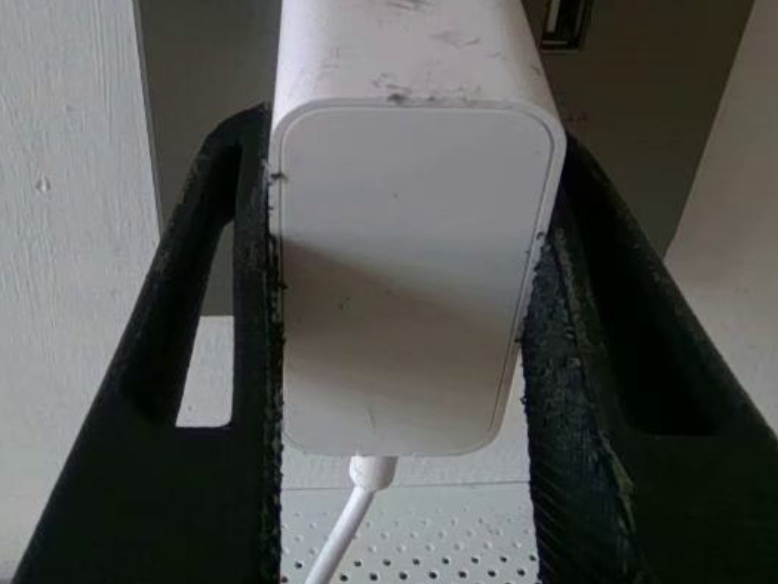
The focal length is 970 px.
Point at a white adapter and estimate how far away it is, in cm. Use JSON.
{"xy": [414, 157], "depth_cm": 9.4}
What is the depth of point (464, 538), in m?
0.21
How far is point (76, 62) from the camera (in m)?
0.15
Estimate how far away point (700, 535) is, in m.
0.07
